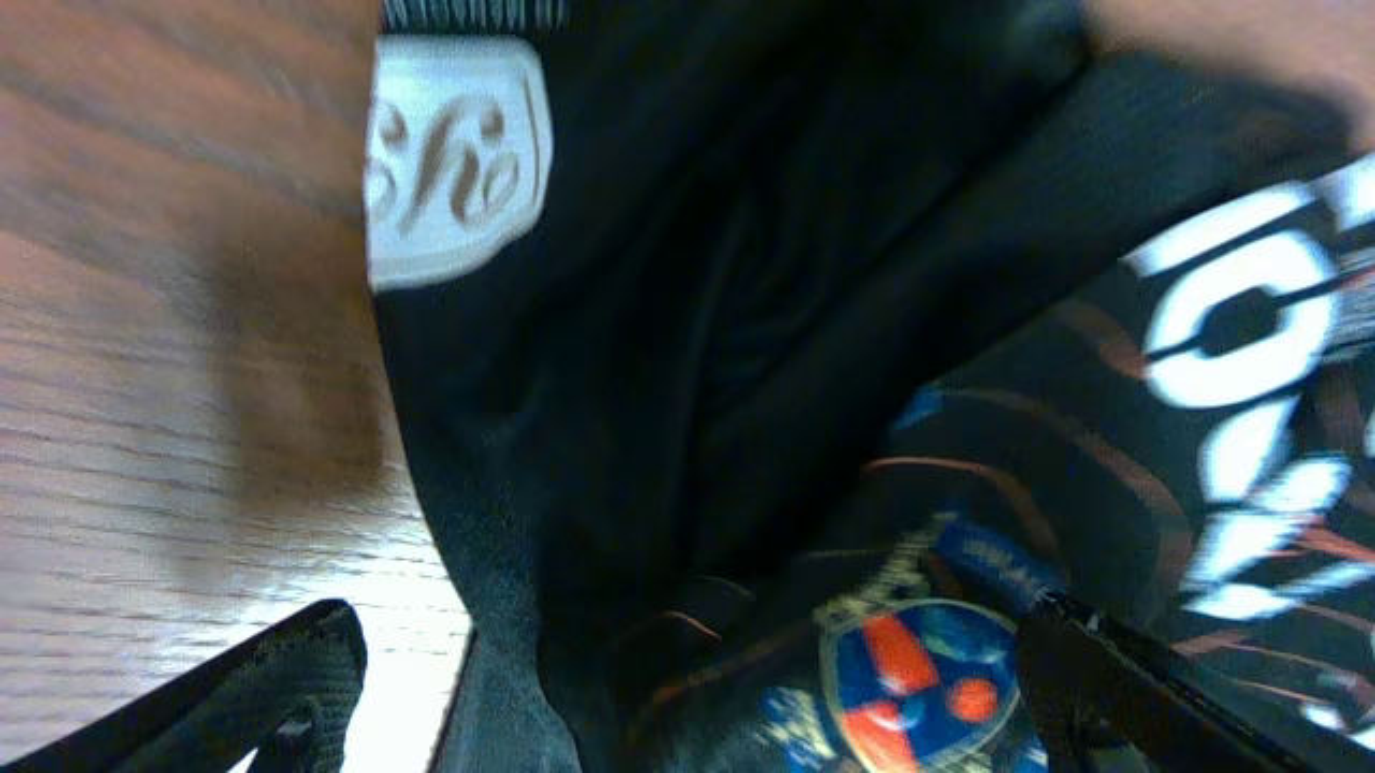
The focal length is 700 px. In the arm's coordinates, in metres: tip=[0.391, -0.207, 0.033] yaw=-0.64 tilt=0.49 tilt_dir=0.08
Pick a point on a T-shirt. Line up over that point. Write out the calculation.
T-shirt: pixel (780, 447)
Spot straight below the gripper: (616, 547)
Error right in the image ≈ 0.032 m
Error up in the image ≈ 0.017 m
Image right, in the arm's axes = (cos(yaw), sin(yaw)) = (cos(-0.64), sin(-0.64)) = (0.802, -0.597)
Image up, in the arm's axes = (-sin(yaw), cos(yaw)) = (0.597, 0.802)
Move = error right × image right + error up × image up = 0.032 × (0.802, -0.597) + 0.017 × (0.597, 0.802) = (0.036, -0.005) m
New position = tip + move = (0.391, -0.207) + (0.036, -0.005) = (0.427, -0.212) m
Length of the move = √(0.036² + (-0.005)²) = 0.036 m
Lined up to begin with (within 0.02 m)? 0.036 ≥ 0.02, so no
